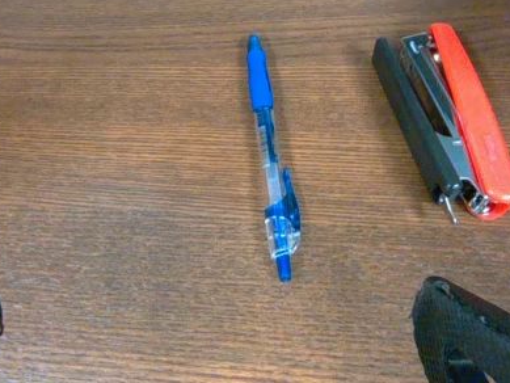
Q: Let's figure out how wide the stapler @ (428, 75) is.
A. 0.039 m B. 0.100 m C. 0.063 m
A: A
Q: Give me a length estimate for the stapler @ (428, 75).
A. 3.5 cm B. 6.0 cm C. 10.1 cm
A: C
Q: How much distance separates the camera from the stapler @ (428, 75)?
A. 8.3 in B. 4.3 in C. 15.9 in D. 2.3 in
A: A
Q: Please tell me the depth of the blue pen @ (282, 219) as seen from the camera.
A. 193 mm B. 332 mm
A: A
